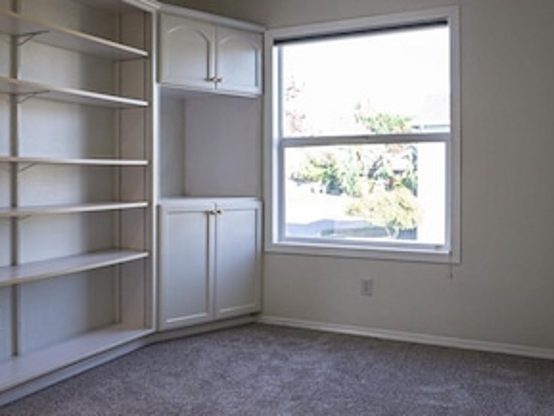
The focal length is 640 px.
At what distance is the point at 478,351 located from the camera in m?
4.43

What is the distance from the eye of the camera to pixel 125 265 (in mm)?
4294

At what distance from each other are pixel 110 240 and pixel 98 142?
2.23 feet

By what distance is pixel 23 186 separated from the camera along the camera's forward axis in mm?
3488

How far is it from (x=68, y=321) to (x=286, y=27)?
2665mm

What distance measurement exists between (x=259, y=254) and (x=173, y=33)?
5.85 feet

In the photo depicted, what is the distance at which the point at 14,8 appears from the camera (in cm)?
330

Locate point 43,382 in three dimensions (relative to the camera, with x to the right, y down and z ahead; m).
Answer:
(-1.23, 0.92, 3.25)

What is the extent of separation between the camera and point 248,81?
483 cm

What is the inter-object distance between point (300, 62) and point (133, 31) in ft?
4.47

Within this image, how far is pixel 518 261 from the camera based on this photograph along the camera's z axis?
4.38 metres

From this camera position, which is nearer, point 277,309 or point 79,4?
point 79,4

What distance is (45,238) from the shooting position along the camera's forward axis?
3.69m

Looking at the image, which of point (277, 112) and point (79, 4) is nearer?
point (79, 4)

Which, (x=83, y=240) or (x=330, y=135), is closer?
(x=83, y=240)

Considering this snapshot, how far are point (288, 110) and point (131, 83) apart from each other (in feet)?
4.29

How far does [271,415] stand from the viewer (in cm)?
310

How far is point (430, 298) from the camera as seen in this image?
15.0ft

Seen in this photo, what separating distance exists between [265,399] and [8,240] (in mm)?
1621

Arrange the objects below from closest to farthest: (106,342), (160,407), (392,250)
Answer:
(160,407)
(106,342)
(392,250)

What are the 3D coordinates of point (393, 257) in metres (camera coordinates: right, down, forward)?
(0.77, 0.33, 4.64)

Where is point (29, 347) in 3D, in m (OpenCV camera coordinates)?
(-1.42, 0.81, 3.53)

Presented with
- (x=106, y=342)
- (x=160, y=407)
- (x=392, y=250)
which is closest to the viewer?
(x=160, y=407)
